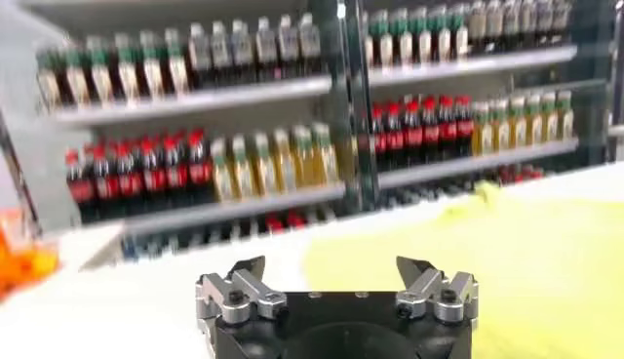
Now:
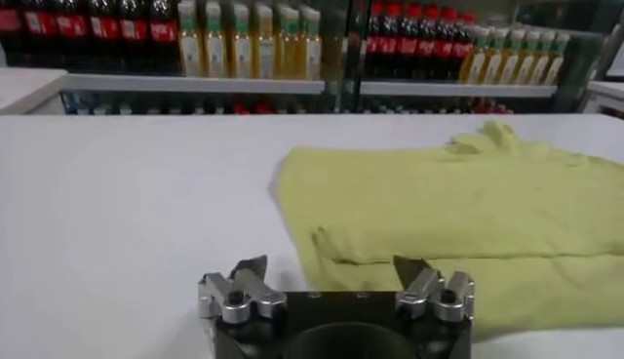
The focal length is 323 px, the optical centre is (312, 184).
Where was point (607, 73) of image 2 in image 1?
out of view
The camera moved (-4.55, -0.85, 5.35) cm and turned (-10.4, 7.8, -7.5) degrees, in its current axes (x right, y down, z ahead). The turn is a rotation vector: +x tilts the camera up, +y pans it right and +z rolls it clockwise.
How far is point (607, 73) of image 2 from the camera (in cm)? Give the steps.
Match in image 1: out of view, so can't triangulate
Depth by eye ≈ 210.0 cm
